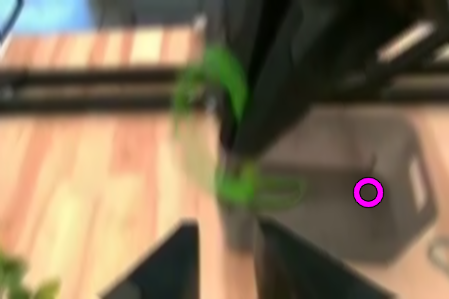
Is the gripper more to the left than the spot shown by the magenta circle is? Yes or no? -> yes
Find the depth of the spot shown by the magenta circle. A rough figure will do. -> around 0.51 meters
